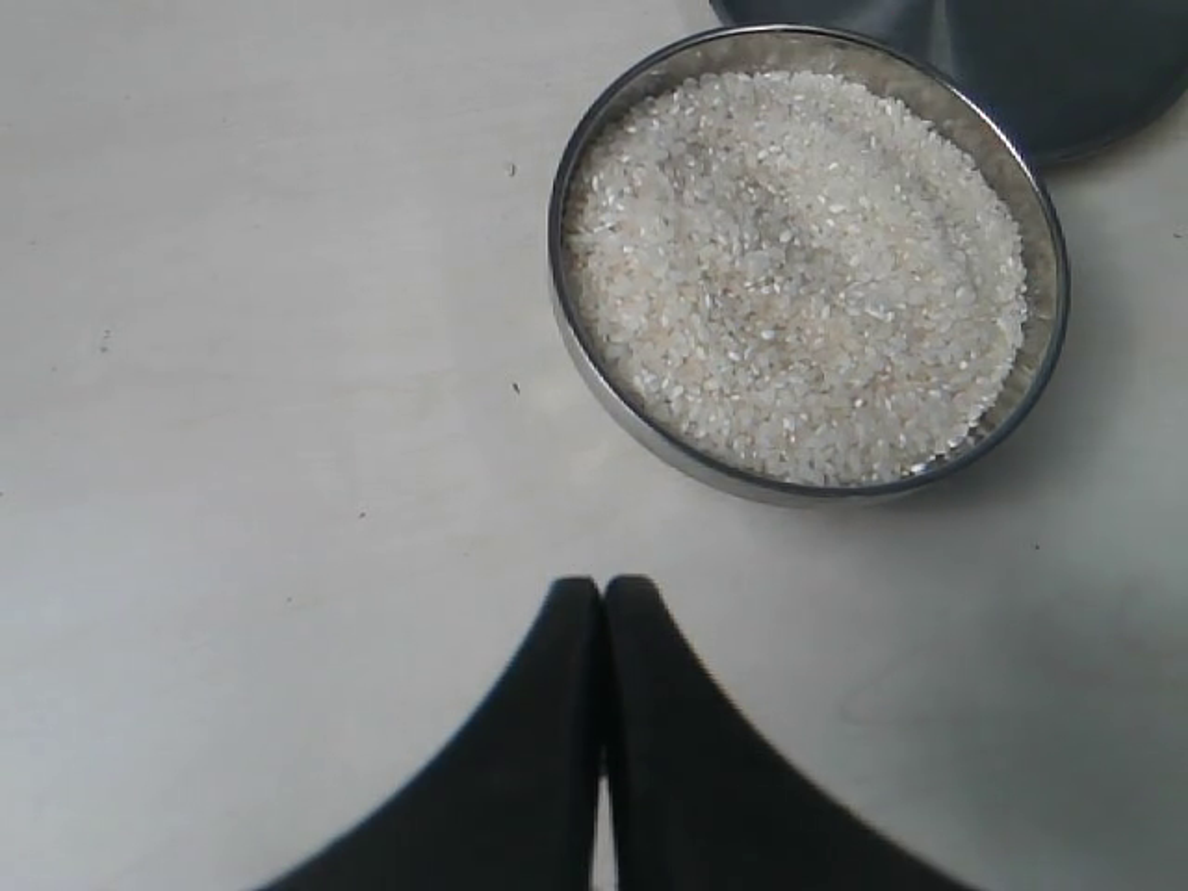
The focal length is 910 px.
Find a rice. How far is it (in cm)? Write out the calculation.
Pixel: (793, 260)
Opposite edges: (568, 279), (1023, 279)
Apparent size = 1023 - 568 = 455 px
Physical size ≈ 12.6 cm
Distance from the camera = focal length * physical size / apparent size = 910 * 12.6 / 455 = 25.2 cm
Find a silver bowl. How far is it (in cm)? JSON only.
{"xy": [761, 47], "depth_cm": 26.5}
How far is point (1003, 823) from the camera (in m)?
0.259
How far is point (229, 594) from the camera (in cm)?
25.9
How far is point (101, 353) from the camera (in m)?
0.278
